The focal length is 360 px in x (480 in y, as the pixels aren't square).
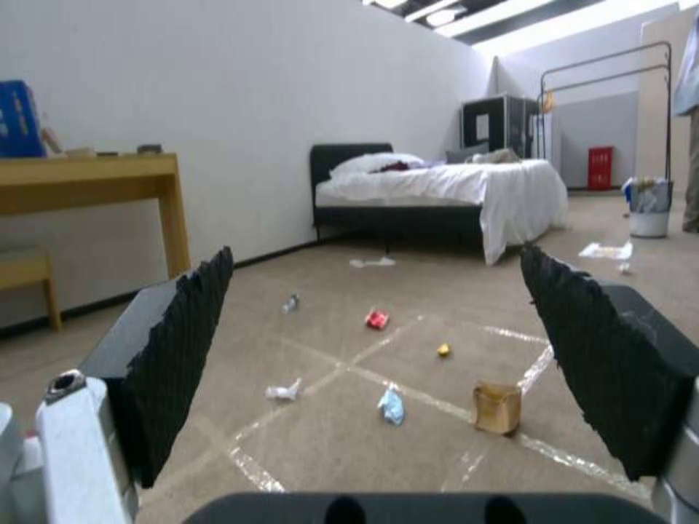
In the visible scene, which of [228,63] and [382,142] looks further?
[382,142]

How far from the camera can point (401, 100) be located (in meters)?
4.945

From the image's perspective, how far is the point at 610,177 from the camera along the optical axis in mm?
5840

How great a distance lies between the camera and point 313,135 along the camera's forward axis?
3.878 metres

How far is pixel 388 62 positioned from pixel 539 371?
4143mm

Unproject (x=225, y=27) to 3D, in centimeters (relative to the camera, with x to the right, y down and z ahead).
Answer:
(-110.8, -154.9, 311.9)

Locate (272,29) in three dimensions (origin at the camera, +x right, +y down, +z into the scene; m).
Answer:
(-0.764, -1.701, 3.462)

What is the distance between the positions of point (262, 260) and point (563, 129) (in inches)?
218.60

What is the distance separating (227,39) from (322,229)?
1.666 metres

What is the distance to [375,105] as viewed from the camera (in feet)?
14.936

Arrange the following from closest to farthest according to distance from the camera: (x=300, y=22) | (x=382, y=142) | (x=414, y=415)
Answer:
(x=414, y=415)
(x=300, y=22)
(x=382, y=142)

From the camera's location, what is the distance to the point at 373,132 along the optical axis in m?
4.560

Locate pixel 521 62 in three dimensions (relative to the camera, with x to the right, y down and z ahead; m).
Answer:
(3.222, -2.802, 6.639)

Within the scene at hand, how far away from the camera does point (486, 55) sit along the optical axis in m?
6.833

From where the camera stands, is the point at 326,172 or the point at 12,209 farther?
the point at 326,172

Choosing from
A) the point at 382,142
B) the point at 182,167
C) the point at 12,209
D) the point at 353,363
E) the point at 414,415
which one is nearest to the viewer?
the point at 414,415

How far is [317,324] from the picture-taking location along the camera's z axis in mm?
1901

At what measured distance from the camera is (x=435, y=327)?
171.0 cm

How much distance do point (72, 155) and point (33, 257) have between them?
50.8 centimetres

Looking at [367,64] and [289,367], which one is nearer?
[289,367]

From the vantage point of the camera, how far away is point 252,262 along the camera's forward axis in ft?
11.063

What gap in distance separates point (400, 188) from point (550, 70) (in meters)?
4.611

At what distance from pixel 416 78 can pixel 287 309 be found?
4042mm
